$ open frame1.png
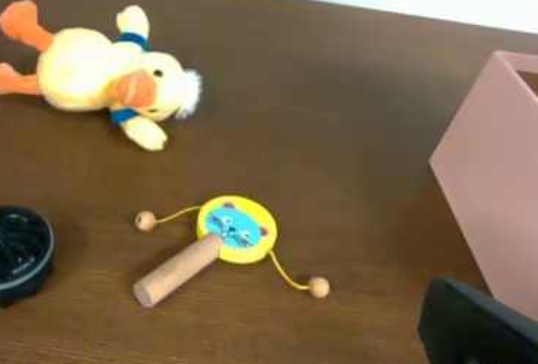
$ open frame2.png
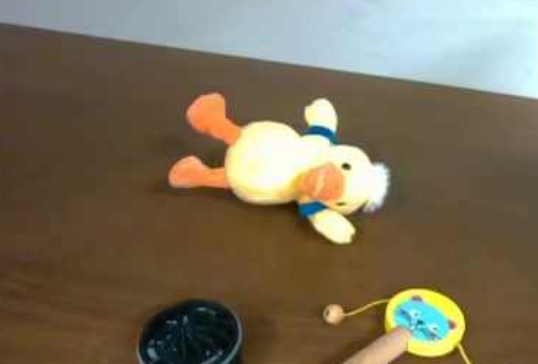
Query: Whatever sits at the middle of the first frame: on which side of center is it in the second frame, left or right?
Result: right
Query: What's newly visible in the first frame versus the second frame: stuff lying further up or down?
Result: down
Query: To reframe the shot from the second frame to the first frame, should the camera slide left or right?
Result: right
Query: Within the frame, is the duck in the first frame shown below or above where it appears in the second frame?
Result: above
